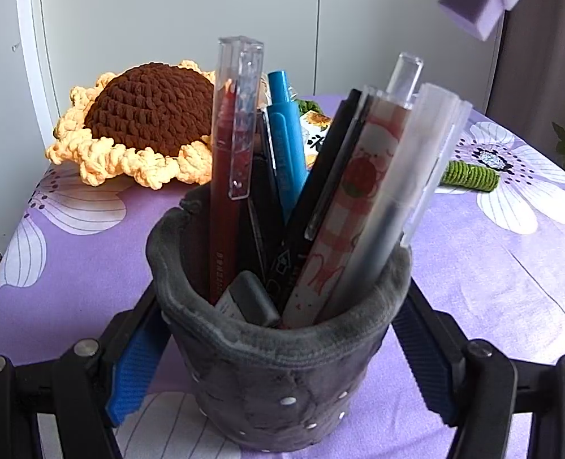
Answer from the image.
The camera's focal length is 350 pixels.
How far does the purple worktop seen at 540,271 sit from the soft grey pen cup seen at 280,378 (cm)? Use a full sentence. The direct distance between the soft grey pen cup seen at 280,378 and the purple worktop seen at 540,271 works out to 23.6 cm.
What is the distance between the camera and the spot at pixel 234,429 (cm)? Use a full sentence. The distance from the camera to the spot at pixel 234,429 is 11.0 cm.
In terms of distance to the camera, which is greater: the soft grey pen cup seen at 280,378 or the purple worktop seen at 540,271? Use a full sentence. For the soft grey pen cup seen at 280,378 versus the purple worktop seen at 540,271, the deeper object is the purple worktop.
What's the range from the camera to the spot at pixel 385,215 (cm)? Use a full sentence. The z-distance from the camera to the spot at pixel 385,215 is 7.5 cm.
